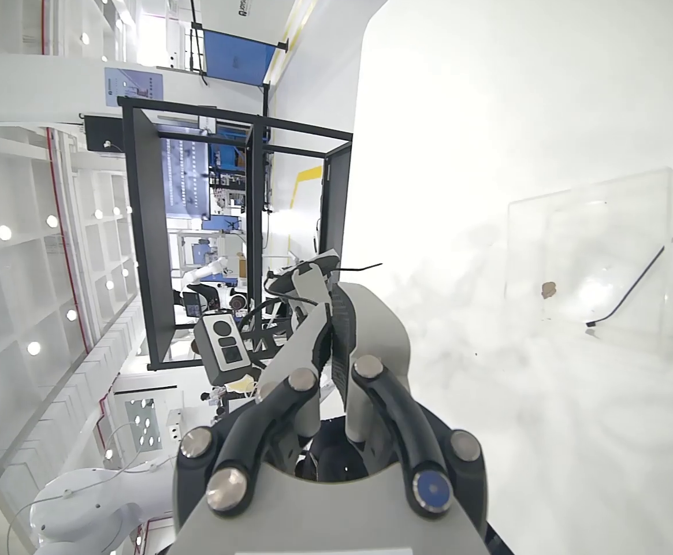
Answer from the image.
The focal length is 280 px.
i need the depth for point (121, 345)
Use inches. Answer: Approx. 175.1 in.
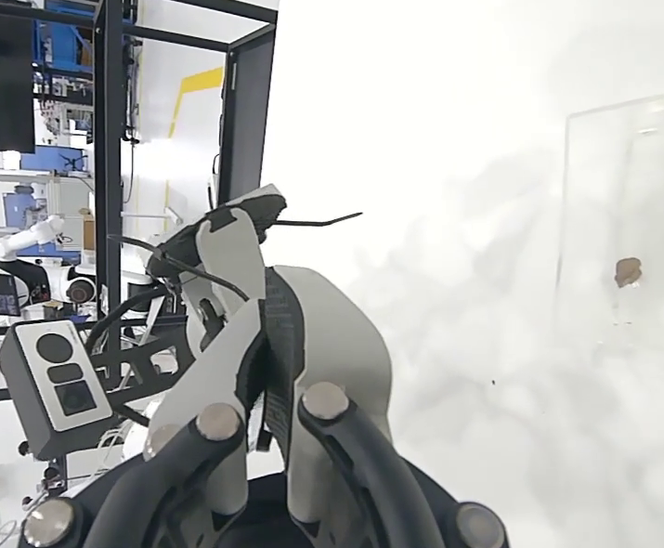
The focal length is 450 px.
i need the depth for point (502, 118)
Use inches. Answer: Approx. 10.6 in.
